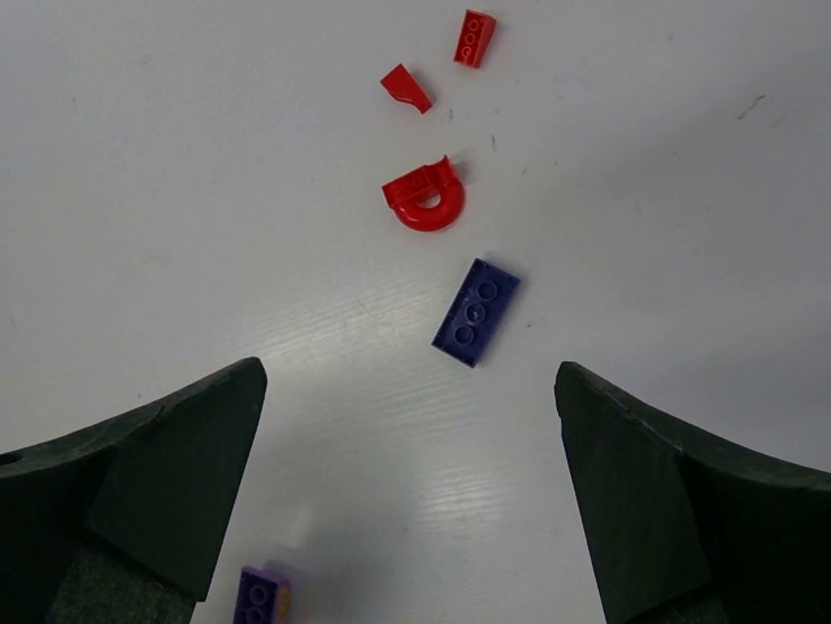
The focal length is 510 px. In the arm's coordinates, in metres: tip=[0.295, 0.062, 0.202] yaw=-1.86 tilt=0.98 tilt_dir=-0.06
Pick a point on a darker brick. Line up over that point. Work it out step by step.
Darker brick: at (477, 313)
Spot straight below the gripper: (517, 355)
Offset right in the image: about -0.024 m
Offset up in the image: about 0.026 m
Image right, in the arm's axes = (cos(yaw), sin(yaw)) = (cos(-1.86), sin(-1.86)) = (-0.285, -0.958)
Image up, in the arm's axes = (-sin(yaw), cos(yaw)) = (0.958, -0.285)
Move = offset right * image right + offset up * image up = -0.024 * (-0.285, -0.958) + 0.026 * (0.958, -0.285) = (0.032, 0.016) m
New position = tip + move = (0.295, 0.062) + (0.032, 0.016) = (0.327, 0.078) m
Length of the move = sqrt(0.032^2 + 0.016^2) = 0.036 m
Lined up already (within 0.02 m)? 0.036 >= 0.02, so no
